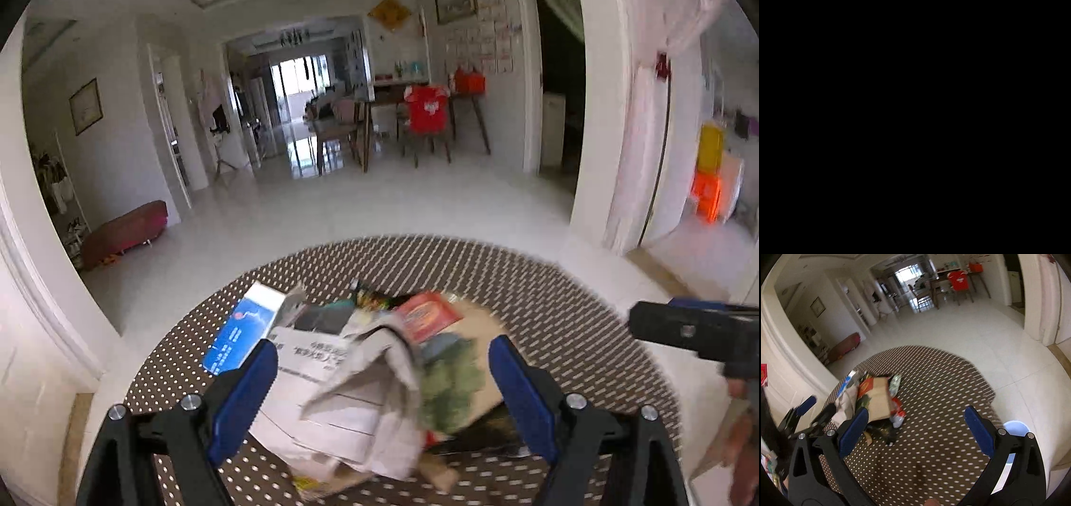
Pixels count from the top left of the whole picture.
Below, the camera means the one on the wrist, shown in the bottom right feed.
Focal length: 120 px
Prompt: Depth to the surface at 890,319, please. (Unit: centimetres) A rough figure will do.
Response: About 380 centimetres.

